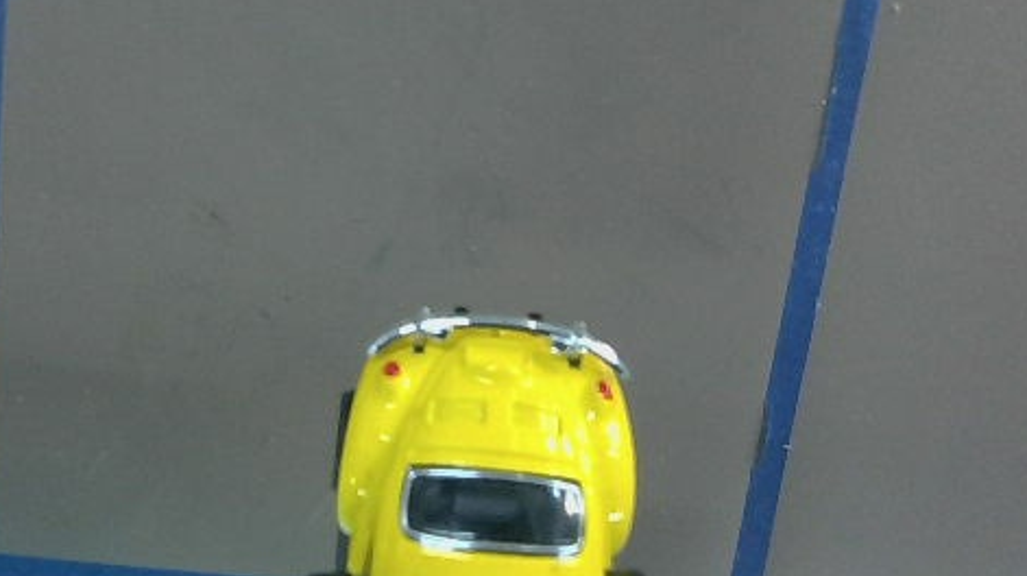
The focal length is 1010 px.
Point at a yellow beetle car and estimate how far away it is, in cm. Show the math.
Pixel: (487, 463)
Endpoints: (347, 552), (615, 552)
Span in pixels = 615 - 347 = 268 px
True span ≈ 4.0 cm
Distance from the camera = focal length · true span / span in pixels = 1010 · 4.0 / 268 = 15.1 cm
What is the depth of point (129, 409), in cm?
29.7
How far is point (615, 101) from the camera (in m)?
0.285
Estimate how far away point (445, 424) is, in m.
0.148
